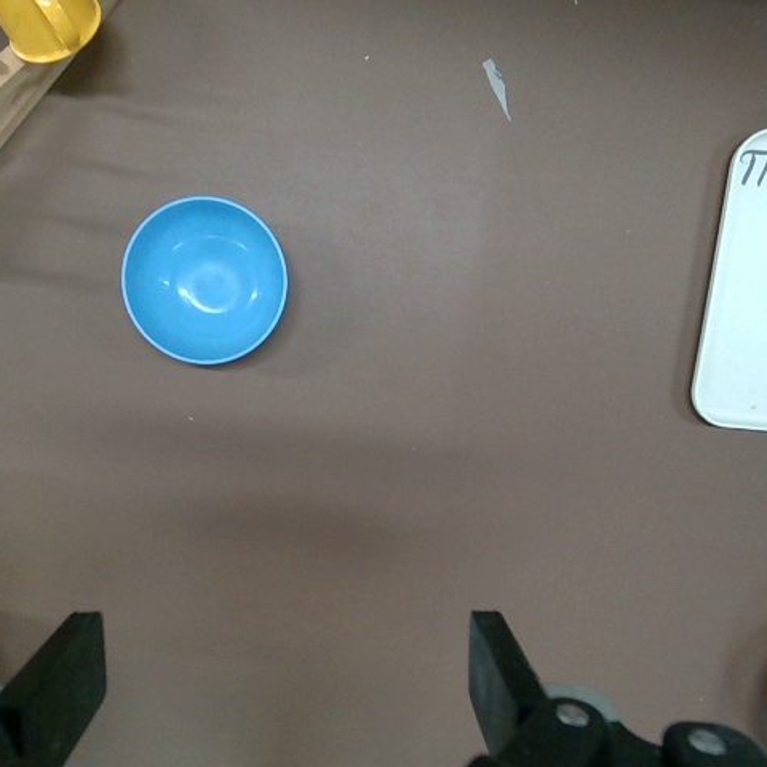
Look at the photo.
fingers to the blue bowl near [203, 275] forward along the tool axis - 38.8 centimetres
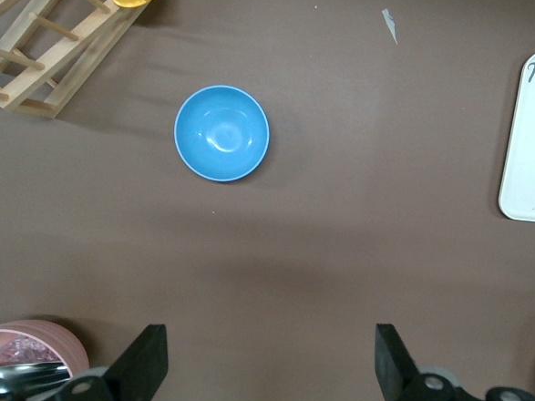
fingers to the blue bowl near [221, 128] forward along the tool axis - 38.6 centimetres
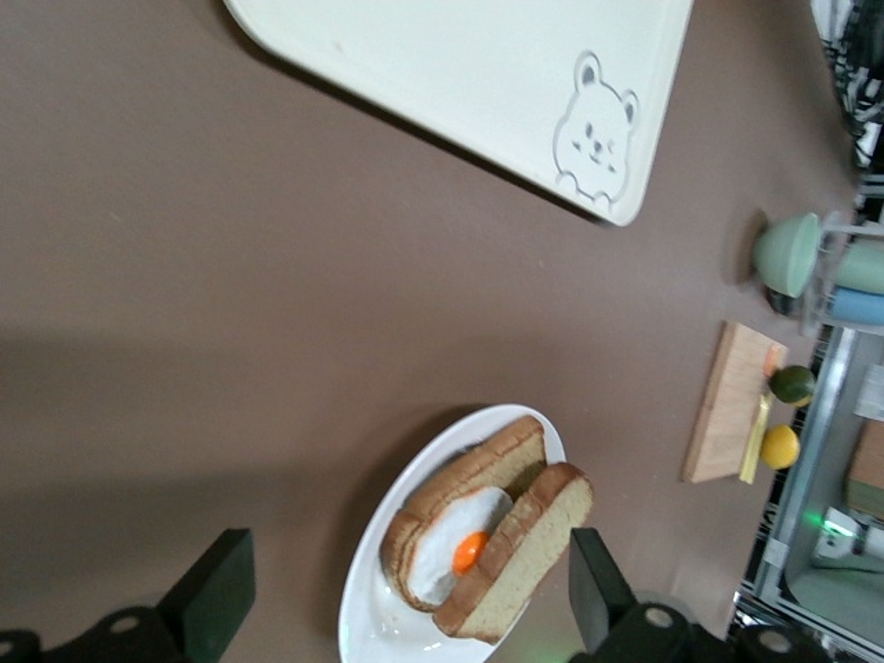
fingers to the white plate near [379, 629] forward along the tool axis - 16.7 centimetres
